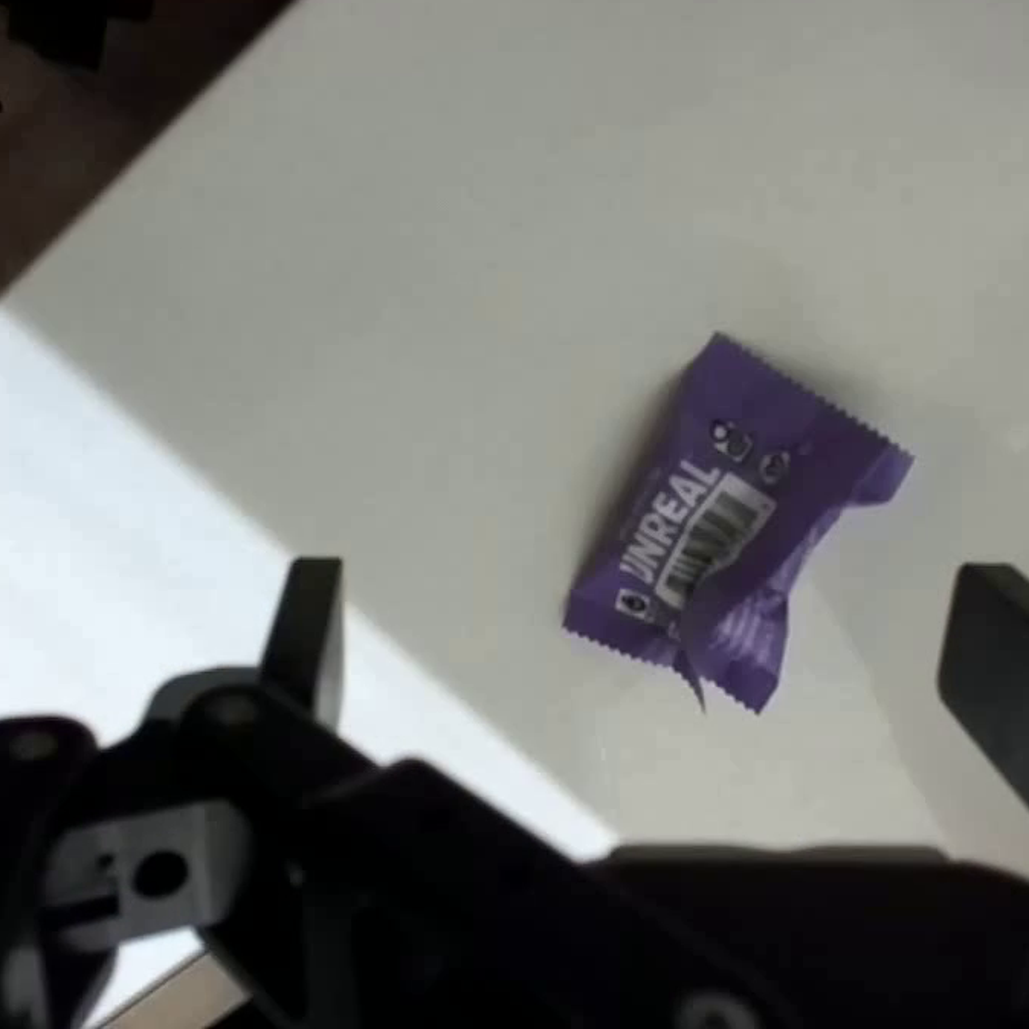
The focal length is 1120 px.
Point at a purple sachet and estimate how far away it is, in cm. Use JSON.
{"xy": [761, 466], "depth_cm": 23.0}
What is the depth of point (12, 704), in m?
0.27
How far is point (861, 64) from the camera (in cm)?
21.4
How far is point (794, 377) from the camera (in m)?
0.23
